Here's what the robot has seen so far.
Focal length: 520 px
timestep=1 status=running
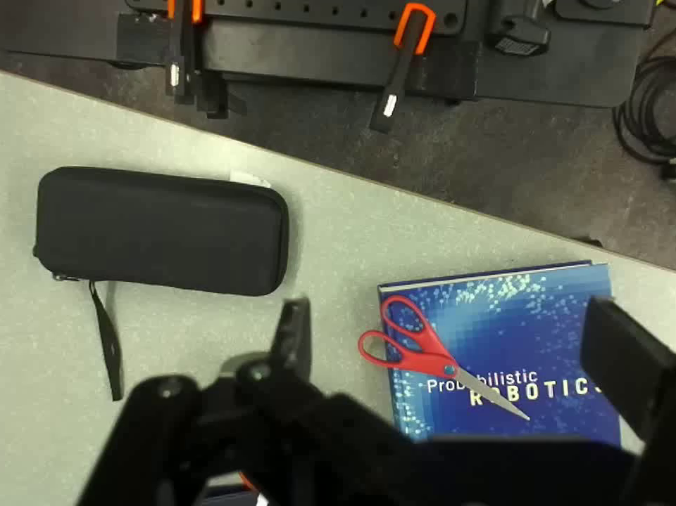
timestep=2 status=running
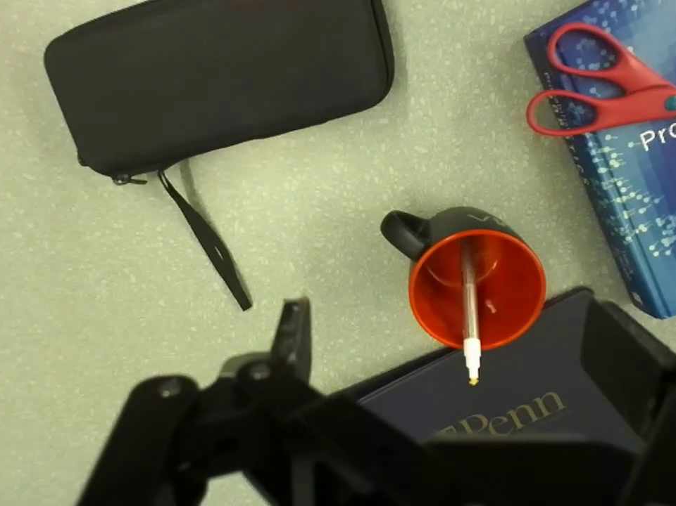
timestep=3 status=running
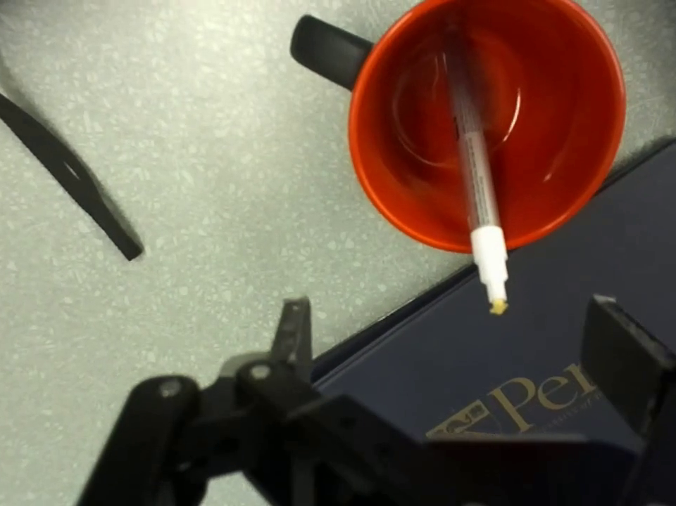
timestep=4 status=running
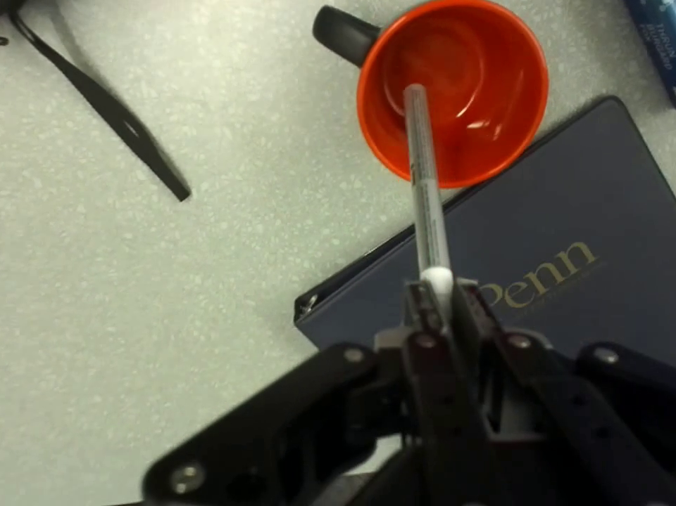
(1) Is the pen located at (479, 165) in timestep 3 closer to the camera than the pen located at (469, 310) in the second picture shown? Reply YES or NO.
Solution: YES
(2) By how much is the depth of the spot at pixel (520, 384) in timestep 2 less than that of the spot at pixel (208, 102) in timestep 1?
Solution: 3.3 inches
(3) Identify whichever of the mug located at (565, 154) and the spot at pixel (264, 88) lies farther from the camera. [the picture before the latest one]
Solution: the spot at pixel (264, 88)
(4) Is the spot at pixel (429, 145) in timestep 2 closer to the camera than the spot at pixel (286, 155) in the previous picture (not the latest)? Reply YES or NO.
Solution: NO
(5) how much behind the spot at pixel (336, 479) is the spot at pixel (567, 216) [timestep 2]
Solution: roughly 12.2 inches
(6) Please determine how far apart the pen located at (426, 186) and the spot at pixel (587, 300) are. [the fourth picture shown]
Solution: roughly 9.3 inches
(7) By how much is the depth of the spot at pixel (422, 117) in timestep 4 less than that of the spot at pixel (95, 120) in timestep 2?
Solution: 5.6 inches
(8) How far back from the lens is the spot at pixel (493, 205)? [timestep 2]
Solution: roughly 16.0 inches
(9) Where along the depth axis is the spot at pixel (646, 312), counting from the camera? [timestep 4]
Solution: roughly 14.5 inches
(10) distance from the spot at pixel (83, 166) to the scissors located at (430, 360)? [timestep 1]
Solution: roughly 14.5 inches
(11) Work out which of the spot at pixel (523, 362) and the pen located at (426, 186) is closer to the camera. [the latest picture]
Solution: the spot at pixel (523, 362)
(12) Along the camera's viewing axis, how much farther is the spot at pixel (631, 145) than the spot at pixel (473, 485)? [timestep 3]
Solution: roughly 6.8 inches
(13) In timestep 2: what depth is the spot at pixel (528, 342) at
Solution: roughly 16.8 inches
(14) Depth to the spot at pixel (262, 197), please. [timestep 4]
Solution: roughly 14.4 inches
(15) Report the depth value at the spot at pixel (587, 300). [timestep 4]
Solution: roughly 14.5 inches
